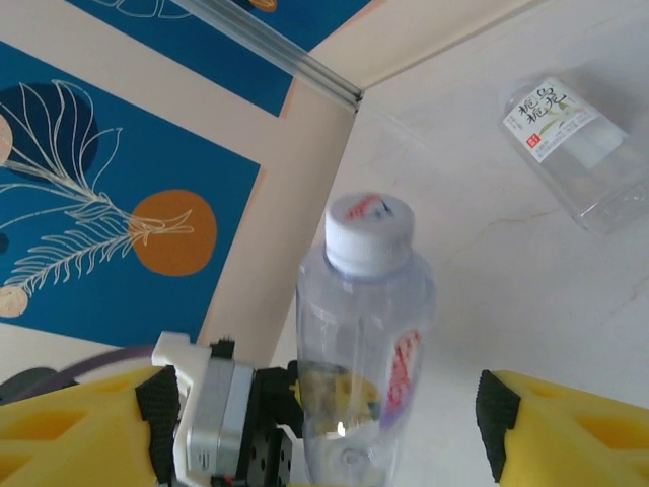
If I slice the image with a vertical cut through the gripper, which piece, left or right, would not contain the bottle @ (580, 152)?
Answer: left
Pulling the bottle @ (580, 152) to centre it in the picture: is the trailing edge its left or right side?
Answer: right
